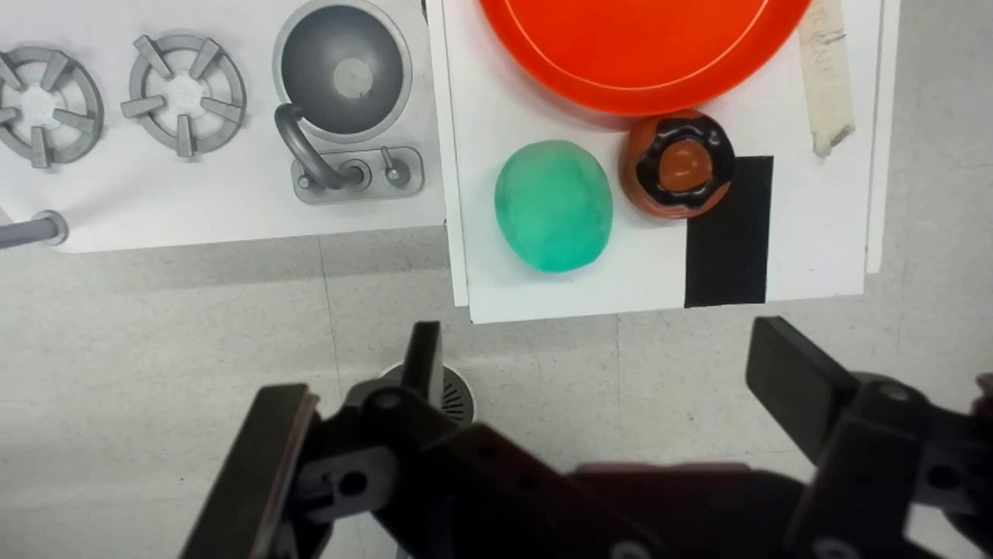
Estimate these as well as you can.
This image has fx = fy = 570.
Of the pee plush toy at (553, 205) and the white cabinet at (651, 272), the more distant from the viewpoint is the white cabinet.
The straight-line distance between the orange plate at (651, 46) and the white cabinet at (651, 272) is 5.0 inches.
The pee plush toy at (553, 205) is roughly 2.3 inches across.
In this image, the depth of the orange plate at (651, 46) is roughly 12.2 inches.
